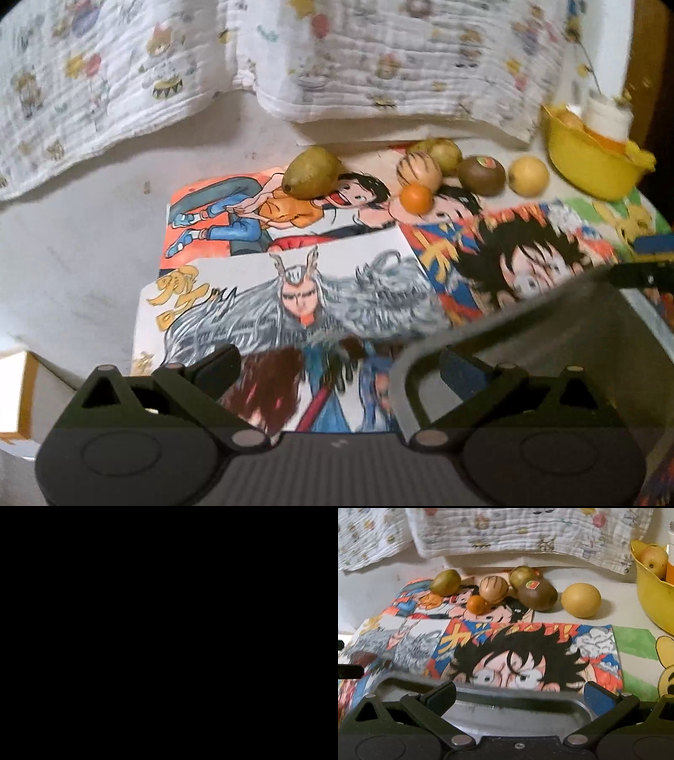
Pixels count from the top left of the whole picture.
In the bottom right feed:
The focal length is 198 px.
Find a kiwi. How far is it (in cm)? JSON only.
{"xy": [538, 594], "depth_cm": 30.3}
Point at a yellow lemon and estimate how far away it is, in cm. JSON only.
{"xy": [581, 600], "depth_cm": 27.8}
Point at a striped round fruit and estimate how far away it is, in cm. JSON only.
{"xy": [494, 589], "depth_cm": 33.5}
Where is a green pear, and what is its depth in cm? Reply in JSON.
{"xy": [445, 581], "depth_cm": 38.0}
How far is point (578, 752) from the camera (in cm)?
4.9
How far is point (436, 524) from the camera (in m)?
0.308
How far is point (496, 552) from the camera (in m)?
0.360
